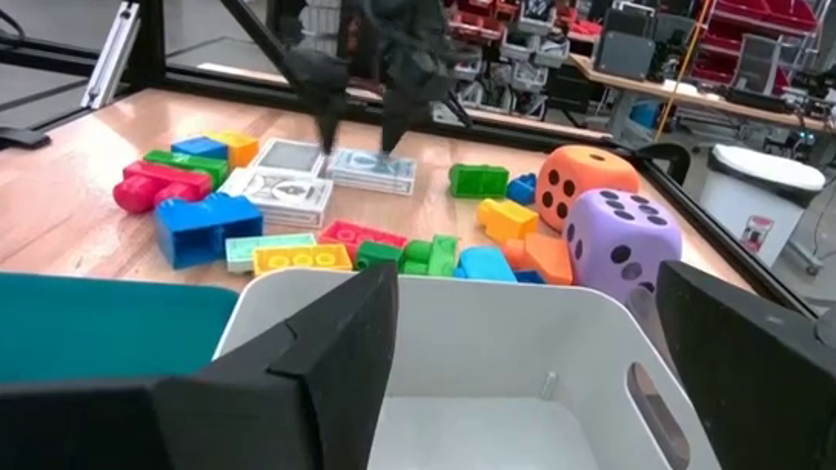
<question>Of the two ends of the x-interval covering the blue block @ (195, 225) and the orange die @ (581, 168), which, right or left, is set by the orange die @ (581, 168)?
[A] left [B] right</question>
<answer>[B] right</answer>
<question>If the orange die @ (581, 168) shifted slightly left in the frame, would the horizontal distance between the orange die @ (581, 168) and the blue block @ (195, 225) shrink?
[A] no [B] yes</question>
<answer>[B] yes</answer>
